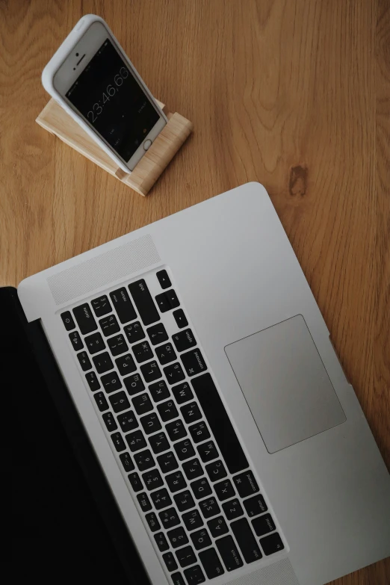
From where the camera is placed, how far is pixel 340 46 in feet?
2.23

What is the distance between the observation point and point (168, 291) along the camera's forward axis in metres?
0.66

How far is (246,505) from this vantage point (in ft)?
2.10

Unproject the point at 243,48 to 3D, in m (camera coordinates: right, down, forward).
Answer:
(0.07, -0.33, 0.69)

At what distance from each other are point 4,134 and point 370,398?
62 centimetres

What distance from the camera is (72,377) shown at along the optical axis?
66cm

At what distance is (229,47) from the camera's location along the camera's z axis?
0.69 metres

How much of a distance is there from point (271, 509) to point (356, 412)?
0.16 meters

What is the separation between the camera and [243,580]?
0.63 meters

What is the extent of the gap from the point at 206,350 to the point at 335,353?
0.54 feet

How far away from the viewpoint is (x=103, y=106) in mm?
592

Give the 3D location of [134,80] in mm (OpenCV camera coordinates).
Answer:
(-72, -254, 609)

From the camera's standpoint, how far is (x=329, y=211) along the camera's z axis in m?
0.68

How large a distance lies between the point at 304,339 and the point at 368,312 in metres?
0.10

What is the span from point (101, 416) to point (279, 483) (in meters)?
0.24

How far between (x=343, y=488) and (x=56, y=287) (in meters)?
0.45

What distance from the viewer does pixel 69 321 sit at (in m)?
0.67

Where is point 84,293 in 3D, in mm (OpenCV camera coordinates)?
(-145, 1, 668)
